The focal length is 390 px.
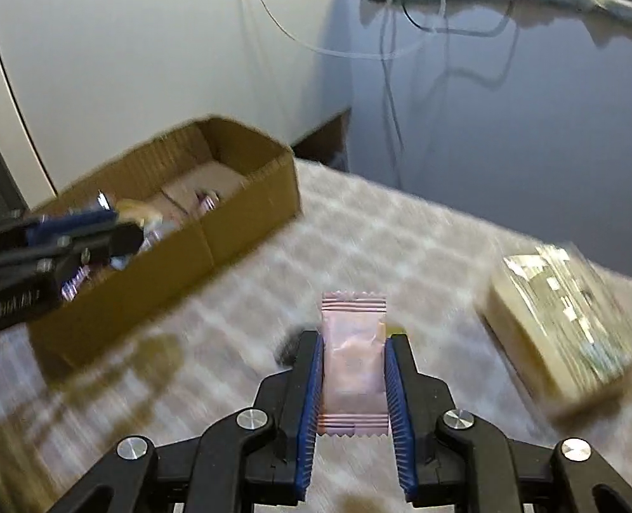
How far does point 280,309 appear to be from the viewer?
0.29m

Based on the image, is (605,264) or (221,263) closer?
(221,263)

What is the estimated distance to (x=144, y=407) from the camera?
23.5 centimetres

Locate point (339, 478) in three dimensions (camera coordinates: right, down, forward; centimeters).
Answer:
(1.1, 12.5, 19.4)

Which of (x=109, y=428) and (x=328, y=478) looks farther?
(x=109, y=428)

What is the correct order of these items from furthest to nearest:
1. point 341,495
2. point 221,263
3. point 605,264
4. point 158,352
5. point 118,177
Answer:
point 605,264
point 118,177
point 221,263
point 158,352
point 341,495

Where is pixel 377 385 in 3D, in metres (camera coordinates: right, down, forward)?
(0.018, 0.040, 0.115)

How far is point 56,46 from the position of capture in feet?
1.05

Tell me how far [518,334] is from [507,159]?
22.46 inches

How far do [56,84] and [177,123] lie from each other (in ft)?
0.65

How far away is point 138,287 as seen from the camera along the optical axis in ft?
0.88

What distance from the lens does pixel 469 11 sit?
539mm

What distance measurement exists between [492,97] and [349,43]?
318 millimetres

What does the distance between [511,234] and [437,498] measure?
0.975ft

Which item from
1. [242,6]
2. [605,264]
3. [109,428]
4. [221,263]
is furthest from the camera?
[605,264]

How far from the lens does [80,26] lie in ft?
1.09

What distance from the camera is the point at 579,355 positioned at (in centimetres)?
18.9

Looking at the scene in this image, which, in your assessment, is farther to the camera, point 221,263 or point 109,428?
point 221,263

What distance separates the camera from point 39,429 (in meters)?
0.22

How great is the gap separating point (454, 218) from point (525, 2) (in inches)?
17.72

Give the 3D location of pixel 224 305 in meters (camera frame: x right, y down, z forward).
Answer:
(-0.070, 0.038, 0.295)

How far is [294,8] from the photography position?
1.902 feet

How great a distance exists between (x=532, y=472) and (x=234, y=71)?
0.61 meters
